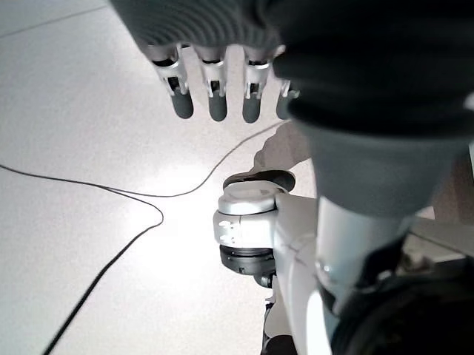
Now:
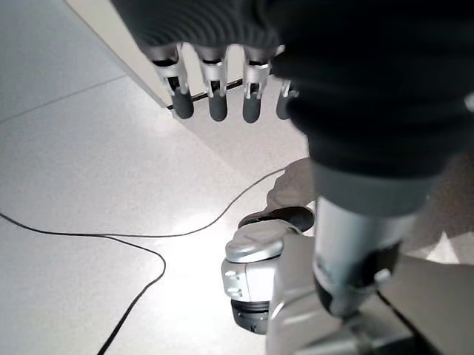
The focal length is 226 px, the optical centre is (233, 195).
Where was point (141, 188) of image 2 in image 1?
[125, 138]
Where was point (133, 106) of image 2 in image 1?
[116, 45]
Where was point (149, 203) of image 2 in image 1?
[134, 153]
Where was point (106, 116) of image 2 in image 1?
[85, 53]
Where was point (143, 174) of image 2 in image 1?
[127, 123]
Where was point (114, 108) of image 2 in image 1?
[95, 44]
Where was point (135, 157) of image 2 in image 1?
[119, 103]
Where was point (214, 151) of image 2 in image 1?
[202, 106]
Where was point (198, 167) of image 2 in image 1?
[185, 122]
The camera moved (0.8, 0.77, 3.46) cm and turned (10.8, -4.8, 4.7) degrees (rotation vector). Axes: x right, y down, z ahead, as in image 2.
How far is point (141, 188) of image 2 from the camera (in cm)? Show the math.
In image 1: (125, 138)
Lens distortion: small
Without the rotation = (125, 138) rotated by (-10.8, 4.8, -4.7) degrees = (147, 191)
Shift in x = 147 − 141 = 6 px, too small to triangulate
Depth ≈ 65.1 cm
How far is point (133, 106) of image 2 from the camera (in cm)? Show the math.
In image 1: (116, 45)
Lens distortion: small
Without the rotation = (116, 45) rotated by (-10.8, 4.8, -4.7) degrees = (140, 112)
Shift in x = 140 − 133 = 7 px, too small to triangulate
Depth ≈ 68.8 cm
